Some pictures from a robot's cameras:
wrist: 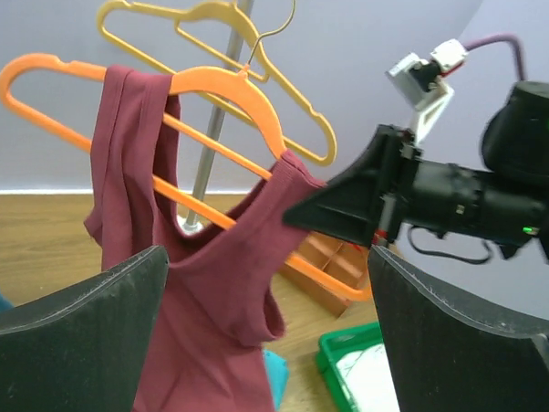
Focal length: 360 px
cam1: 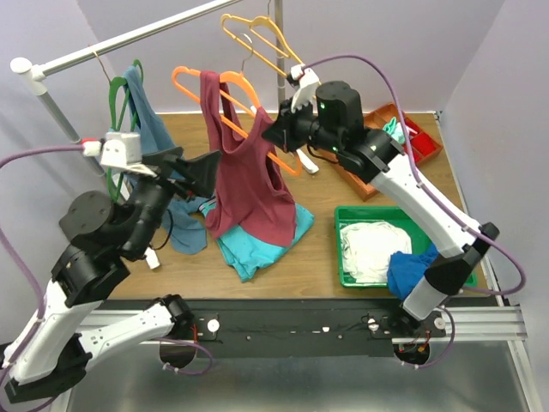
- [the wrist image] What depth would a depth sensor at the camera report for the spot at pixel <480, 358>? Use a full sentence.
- The spot at pixel <480, 358> is at a depth of 0.065 m.
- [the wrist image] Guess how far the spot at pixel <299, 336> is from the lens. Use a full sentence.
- The spot at pixel <299, 336> is at a depth of 0.690 m.
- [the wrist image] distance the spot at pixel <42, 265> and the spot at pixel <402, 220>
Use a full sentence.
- Going straight from the spot at pixel <42, 265> to the spot at pixel <402, 220> covers 0.611 m.
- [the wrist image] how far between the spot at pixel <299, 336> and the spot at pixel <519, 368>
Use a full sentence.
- The segment joining the spot at pixel <299, 336> and the spot at pixel <519, 368> has a length of 0.676 m.
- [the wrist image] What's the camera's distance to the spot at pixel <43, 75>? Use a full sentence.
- The camera depth at the spot at pixel <43, 75> is 0.606 m.
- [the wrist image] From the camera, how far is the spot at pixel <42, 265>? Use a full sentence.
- The distance from the camera to the spot at pixel <42, 265> is 0.618 m.
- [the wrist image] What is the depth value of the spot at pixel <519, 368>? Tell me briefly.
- The depth of the spot at pixel <519, 368> is 0.054 m.
